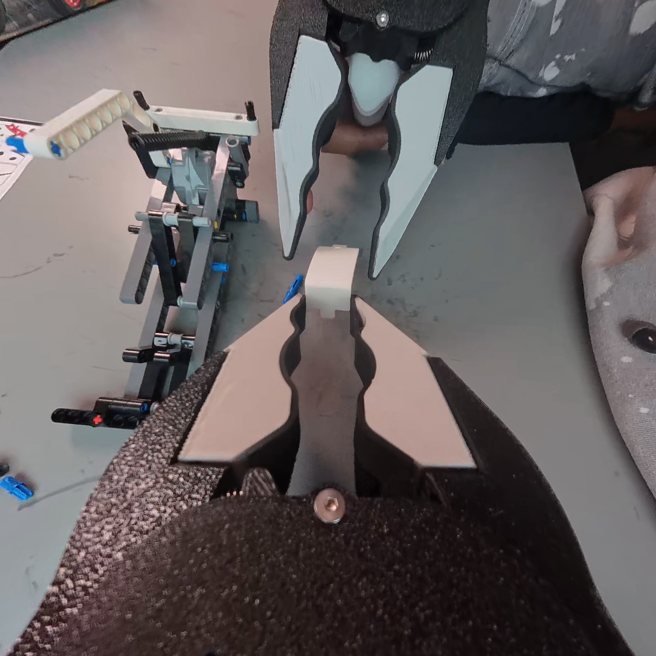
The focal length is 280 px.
**Question:** How far off is the spot at pixel <31, 40> from the spot at pixel <406, 442> in centimetres?
**Answer:** 53.1 cm

**Question:** Camera distance of the spot at pixel <367, 325> in centimetres?
**Answer:** 11.1 cm

**Question:** Find the distance between the spot at pixel <406, 442> and the camera. [centimetres]
**Answer:** 6.7 cm

